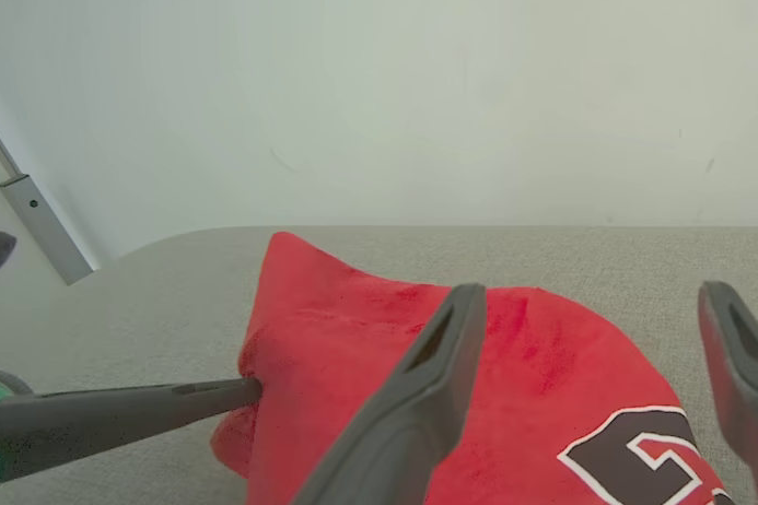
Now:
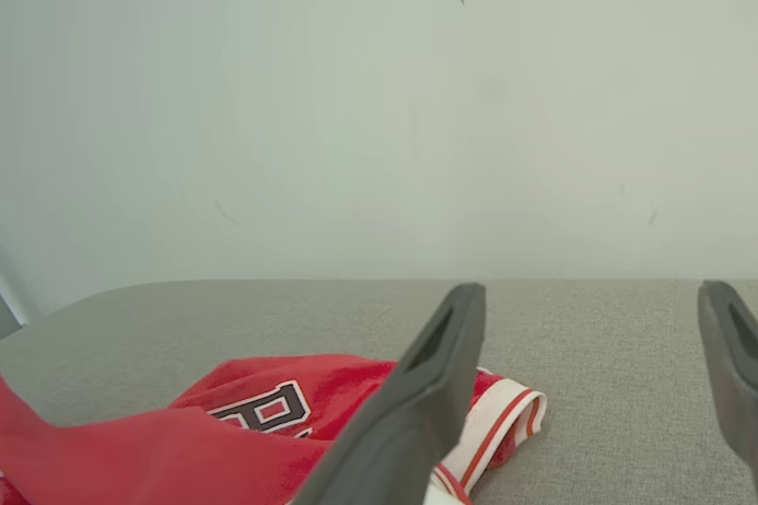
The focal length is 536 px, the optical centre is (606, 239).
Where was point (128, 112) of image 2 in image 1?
[183, 59]
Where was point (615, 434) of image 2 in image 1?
[684, 382]
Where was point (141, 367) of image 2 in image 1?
[208, 308]
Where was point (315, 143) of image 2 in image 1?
[365, 88]
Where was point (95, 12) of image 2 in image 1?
out of view
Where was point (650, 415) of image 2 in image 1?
hidden
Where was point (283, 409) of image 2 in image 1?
hidden
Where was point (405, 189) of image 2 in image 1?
[455, 135]
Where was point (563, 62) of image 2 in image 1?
out of view
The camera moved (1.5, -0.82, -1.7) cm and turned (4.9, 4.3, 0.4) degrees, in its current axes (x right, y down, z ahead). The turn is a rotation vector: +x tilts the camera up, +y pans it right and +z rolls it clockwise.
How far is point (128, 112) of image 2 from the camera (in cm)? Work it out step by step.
Match in image 1: (183, 59)
Lens distortion: too large to triangulate
Depth by eye ≈ 64.8 cm
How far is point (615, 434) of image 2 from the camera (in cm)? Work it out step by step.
Match in image 1: (684, 382)
Lens distortion: small
Corrected for the turn = (684, 382) rotated by (-4.9, -4.3, -0.4) degrees = (646, 431)
Shift in x = 646 - 615 = 31 px
Pixels from centre = 646 - 606 = 40 px
Depth = (focal length * move right - pixels from centre * move ahead) / shift = (536 * 1.5 - 40 * (-1.7)) / 31 = (804 - (-68)) / 31 = 872 / 31 = 28.1 cm
